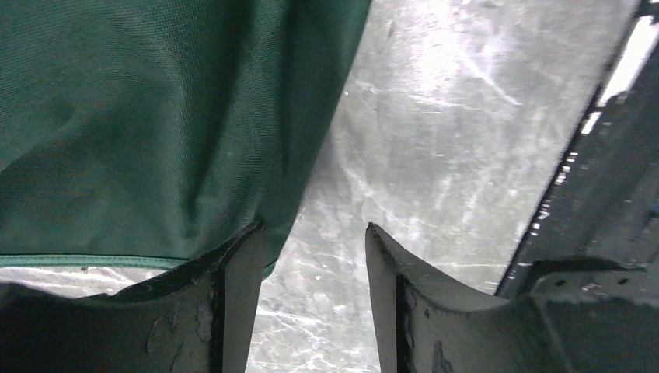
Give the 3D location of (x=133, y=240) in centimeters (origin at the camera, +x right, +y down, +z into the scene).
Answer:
(-10.4, 2.8, 17.8)

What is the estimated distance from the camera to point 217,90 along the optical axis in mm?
132

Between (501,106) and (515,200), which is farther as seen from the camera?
(515,200)

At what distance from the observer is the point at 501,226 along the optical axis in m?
0.187

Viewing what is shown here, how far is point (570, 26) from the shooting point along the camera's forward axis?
0.412 ft

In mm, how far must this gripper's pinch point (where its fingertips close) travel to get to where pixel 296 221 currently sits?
29

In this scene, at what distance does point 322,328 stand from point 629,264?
200 millimetres

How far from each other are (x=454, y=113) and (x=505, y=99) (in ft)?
0.072

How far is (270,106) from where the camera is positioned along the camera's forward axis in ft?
0.441

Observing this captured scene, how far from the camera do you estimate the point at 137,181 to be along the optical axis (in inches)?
6.15

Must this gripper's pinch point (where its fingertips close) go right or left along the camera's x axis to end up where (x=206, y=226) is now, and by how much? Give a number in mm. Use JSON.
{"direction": "left", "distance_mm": 56}

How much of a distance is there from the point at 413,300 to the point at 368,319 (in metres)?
0.177

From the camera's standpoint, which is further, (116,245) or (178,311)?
(116,245)

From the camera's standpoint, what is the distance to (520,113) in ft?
0.479

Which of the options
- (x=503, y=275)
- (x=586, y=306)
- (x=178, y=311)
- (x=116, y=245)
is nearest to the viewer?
(x=586, y=306)

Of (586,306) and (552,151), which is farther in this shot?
(552,151)

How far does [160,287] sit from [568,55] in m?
0.164

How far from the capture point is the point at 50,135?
5.56 inches

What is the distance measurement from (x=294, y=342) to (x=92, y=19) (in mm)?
223

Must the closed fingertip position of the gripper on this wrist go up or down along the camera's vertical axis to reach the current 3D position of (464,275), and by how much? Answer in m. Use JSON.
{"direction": "down", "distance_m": 0.037}

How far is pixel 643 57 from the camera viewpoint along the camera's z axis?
0.437ft

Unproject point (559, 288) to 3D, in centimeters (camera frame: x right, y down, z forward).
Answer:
(14.5, 6.3, 20.9)

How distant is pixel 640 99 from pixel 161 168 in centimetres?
21.3

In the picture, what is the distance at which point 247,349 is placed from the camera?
12.0 centimetres

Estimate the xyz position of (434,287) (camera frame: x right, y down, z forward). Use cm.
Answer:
(2.5, 2.3, 7.8)

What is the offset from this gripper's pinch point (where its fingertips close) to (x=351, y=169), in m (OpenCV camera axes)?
(0.017, -0.026, 0.010)

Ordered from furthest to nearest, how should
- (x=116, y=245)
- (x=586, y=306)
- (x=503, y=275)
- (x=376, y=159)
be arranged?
(x=503, y=275) → (x=116, y=245) → (x=376, y=159) → (x=586, y=306)
